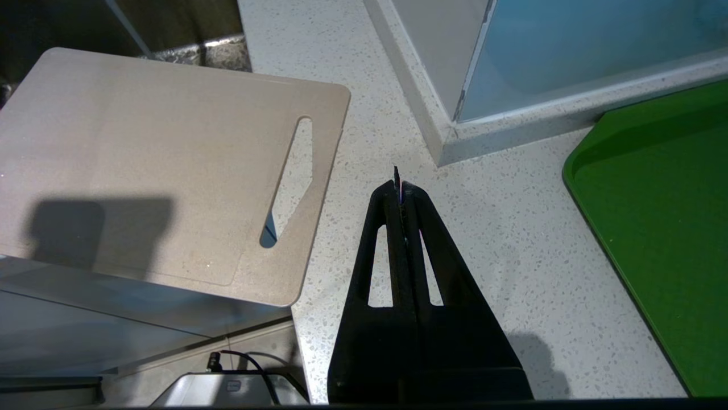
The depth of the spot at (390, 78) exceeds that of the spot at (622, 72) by three inches.
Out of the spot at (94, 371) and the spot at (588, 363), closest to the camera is the spot at (588, 363).
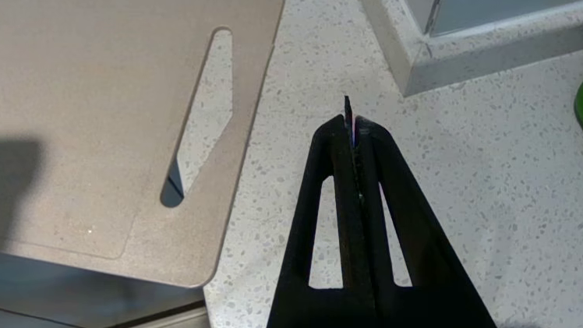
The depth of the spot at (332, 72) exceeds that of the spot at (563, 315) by four inches.
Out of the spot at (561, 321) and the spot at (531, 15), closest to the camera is the spot at (561, 321).
